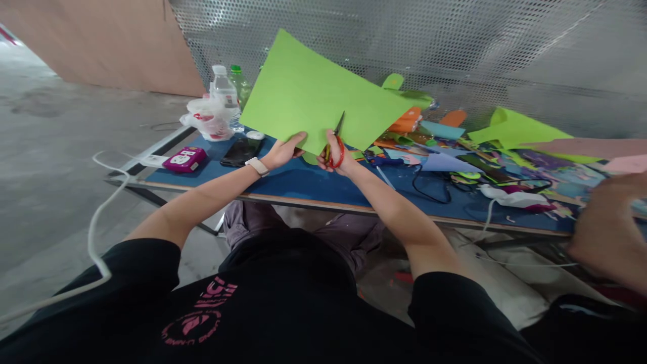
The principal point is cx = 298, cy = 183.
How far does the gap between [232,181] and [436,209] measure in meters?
0.50

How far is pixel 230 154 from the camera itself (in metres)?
0.47

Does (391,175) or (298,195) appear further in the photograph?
(391,175)

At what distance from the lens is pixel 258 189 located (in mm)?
391

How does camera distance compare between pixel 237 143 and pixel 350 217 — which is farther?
pixel 350 217

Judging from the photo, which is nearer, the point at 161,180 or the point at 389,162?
the point at 161,180

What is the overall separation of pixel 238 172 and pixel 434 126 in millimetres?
747

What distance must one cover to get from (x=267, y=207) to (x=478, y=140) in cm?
96.7

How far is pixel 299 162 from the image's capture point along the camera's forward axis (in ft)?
1.55

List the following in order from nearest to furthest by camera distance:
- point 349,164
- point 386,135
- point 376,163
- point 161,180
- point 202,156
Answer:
1. point 349,164
2. point 161,180
3. point 202,156
4. point 376,163
5. point 386,135

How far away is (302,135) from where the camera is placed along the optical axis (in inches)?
13.37

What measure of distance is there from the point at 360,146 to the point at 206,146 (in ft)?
1.50

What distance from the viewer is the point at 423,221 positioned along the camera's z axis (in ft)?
1.04

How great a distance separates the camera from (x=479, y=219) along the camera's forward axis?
0.39 metres

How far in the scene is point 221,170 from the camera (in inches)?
16.42

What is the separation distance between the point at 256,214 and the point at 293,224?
2.138 ft

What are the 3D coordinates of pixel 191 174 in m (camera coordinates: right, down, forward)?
(-0.273, -0.032, 0.401)

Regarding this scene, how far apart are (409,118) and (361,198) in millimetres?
453

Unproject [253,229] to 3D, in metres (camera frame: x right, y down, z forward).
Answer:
(-0.160, 0.212, 0.553)

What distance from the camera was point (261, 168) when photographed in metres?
0.35

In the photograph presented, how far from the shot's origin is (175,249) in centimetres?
26.5

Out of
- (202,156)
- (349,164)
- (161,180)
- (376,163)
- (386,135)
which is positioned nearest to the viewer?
(349,164)

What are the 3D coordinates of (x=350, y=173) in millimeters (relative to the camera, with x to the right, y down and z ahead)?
(113, -32, 348)
